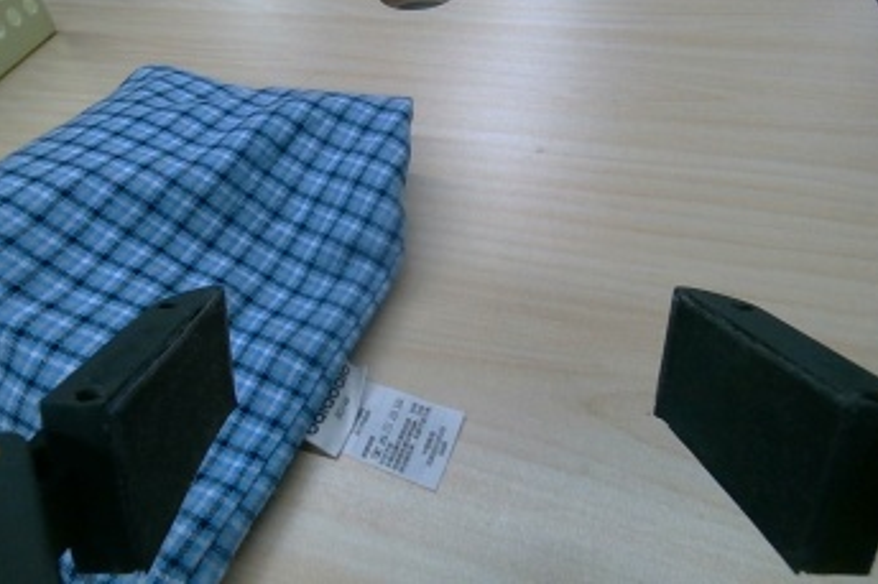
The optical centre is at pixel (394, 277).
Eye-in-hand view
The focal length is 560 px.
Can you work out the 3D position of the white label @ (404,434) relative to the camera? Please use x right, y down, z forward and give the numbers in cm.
(0.3, 4.7, 16.8)
